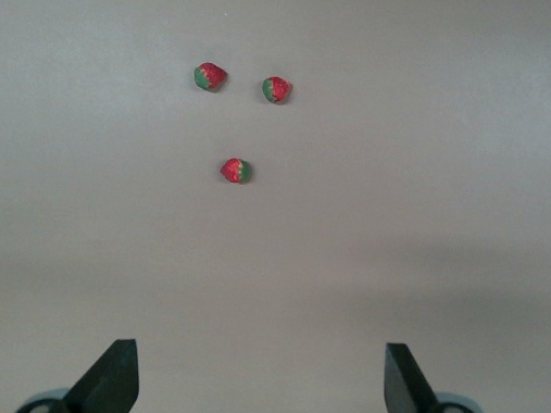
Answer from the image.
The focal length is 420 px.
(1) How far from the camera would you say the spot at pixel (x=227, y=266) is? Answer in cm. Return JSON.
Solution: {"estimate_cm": 59.0}
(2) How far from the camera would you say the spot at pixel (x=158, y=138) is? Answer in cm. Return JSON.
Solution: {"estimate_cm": 56.6}
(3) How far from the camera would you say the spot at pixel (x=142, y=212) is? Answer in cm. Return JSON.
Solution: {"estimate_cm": 58.4}
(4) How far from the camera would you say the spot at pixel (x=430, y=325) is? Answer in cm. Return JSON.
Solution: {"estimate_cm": 58.8}
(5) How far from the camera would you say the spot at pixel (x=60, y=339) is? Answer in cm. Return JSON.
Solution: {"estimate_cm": 62.2}
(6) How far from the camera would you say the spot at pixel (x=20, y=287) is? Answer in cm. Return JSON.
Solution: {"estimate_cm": 61.2}
